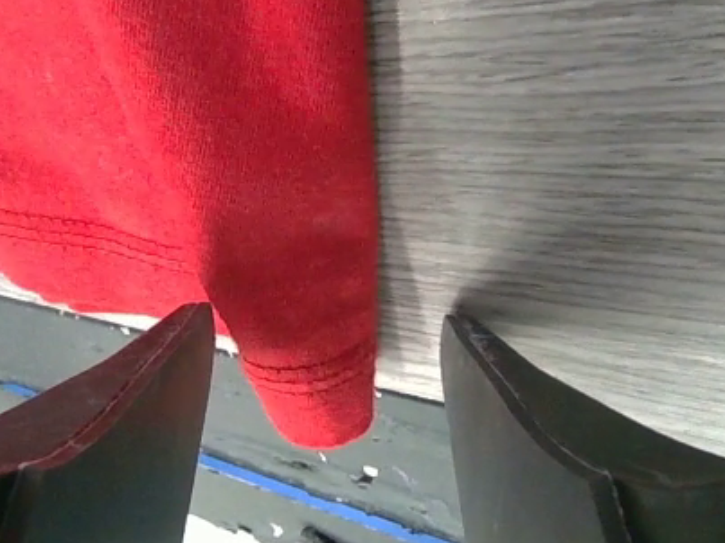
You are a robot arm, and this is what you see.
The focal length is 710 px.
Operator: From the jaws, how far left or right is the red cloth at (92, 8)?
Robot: From here, 3.8 cm left.
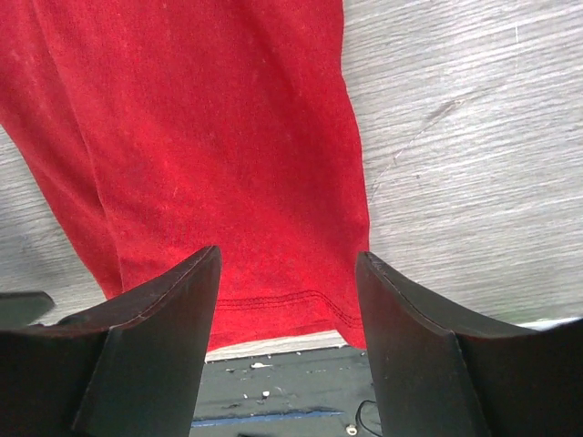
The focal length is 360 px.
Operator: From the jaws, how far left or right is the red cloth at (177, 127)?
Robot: From here, 6.1 cm left.
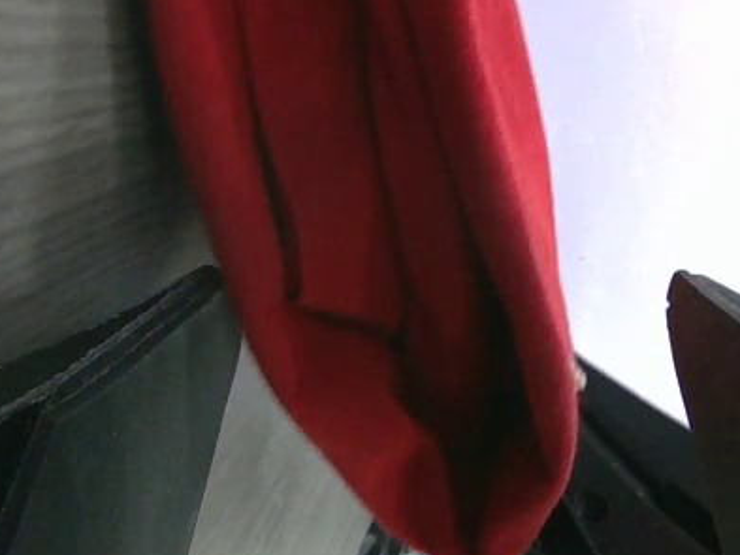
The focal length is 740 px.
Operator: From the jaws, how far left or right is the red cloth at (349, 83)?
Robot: From here, 1.9 cm left.
